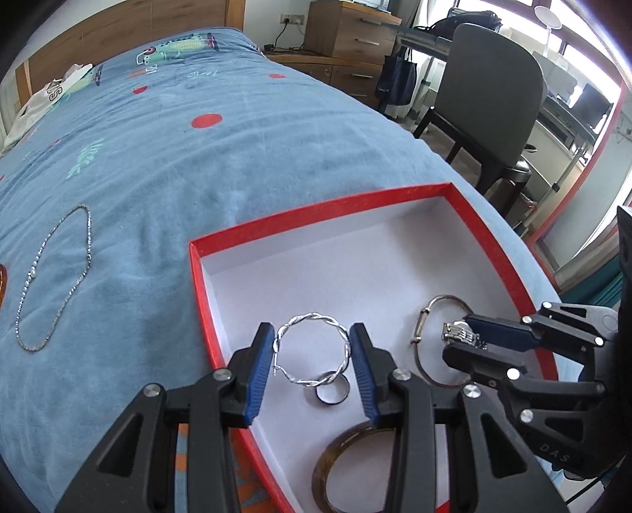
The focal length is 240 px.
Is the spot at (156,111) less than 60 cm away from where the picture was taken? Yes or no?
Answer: Yes.
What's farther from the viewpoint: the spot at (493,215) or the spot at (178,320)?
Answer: The spot at (493,215).
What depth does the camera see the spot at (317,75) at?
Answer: About 114.2 cm.
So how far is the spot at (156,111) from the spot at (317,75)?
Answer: About 126.9 cm.
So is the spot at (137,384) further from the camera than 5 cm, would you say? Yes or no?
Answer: Yes.
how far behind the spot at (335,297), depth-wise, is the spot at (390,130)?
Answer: About 16.2 cm.
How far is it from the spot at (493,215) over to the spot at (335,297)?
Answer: About 25.9 cm.
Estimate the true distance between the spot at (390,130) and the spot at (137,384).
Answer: About 41.3 cm.
